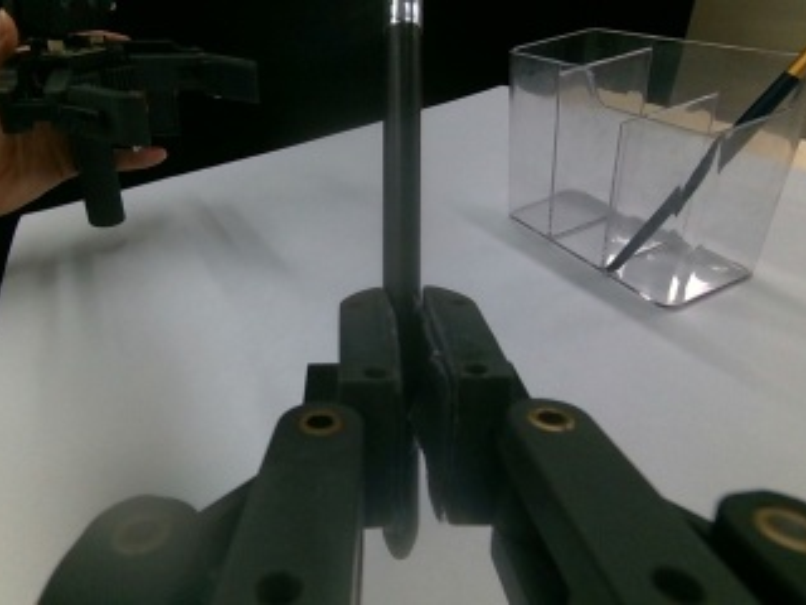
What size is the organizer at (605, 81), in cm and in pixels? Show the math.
Physical span ≈ 12.9 cm
Edges: (509, 151), (781, 187)
Apparent span = √((781 − 509)² + (187 − 151)²) = 274 px
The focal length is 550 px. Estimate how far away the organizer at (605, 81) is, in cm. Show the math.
Depth = focal length × physical span ÷ apparent span = 550 × 12.9 ÷ 274 = 25.9 cm
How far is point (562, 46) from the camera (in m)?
0.301
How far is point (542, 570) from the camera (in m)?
0.063
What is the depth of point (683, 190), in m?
0.232
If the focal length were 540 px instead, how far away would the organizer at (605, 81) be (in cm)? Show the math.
Depth = focal length × physical span ÷ apparent span = 540 × 12.9 ÷ 274 = 25.4 cm
